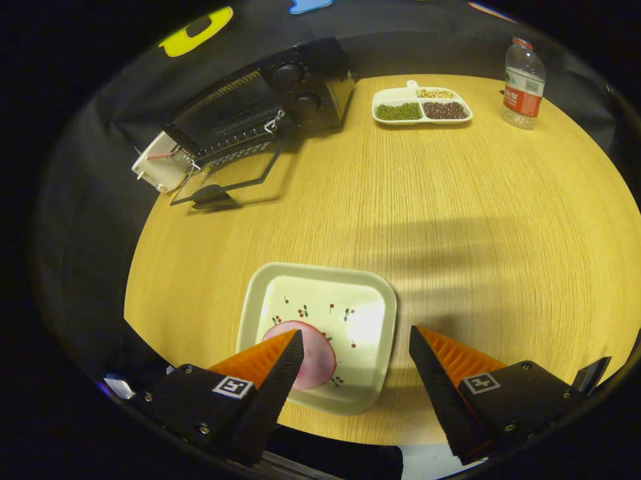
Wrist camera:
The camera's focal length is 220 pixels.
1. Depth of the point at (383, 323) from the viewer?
15.3cm
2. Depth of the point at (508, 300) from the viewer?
11.7cm
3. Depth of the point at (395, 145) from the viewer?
23.8cm
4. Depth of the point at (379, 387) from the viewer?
12.7cm
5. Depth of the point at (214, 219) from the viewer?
31.9cm
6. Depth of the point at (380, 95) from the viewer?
28.9cm
